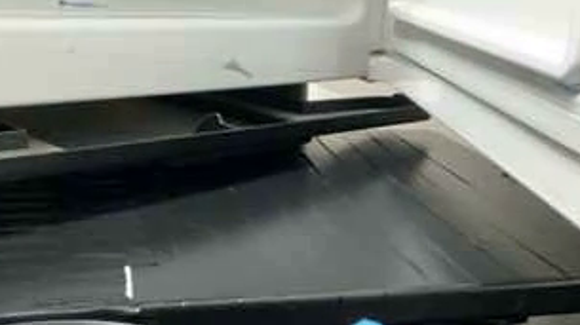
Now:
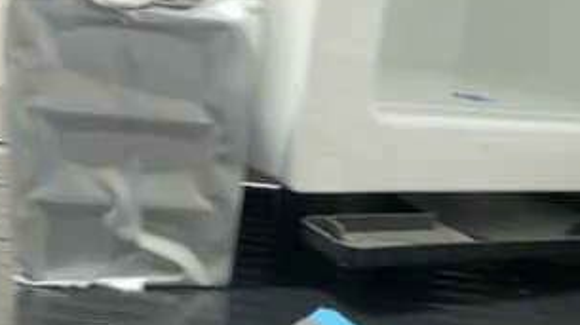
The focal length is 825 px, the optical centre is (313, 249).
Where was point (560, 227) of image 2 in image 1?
[181, 131]
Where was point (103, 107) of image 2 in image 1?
out of view
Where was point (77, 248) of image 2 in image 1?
out of view
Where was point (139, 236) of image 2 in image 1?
out of view
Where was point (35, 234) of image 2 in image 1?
out of view
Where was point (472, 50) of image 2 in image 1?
out of view
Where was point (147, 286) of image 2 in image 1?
out of view
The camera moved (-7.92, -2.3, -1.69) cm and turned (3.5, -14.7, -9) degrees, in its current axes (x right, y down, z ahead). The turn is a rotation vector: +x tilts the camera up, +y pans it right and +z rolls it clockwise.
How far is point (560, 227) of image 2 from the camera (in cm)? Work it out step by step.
Match in image 1: (181, 131)
Lens distortion: small
Corrected for the turn = (181, 131) rotated by (-3.5, 14.7, 9) degrees = (409, 180)
Parallax in x = 409 - 560 = -151 px
Pixels from centre = 409 - 313 = 96 px
Depth = (focal length * move right - pixels from centre * move ahead) / parallax = (825 * (-7.92) - 96 * (-1.69)) / (-151) = (-6534 - (-162.24)) / (-151) = -6371.76 / (-151) = 42.2 cm
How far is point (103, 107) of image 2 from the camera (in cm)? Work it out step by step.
Match in image 1: out of view, so can't triangulate
Estimated depth ≈ 32.0 cm
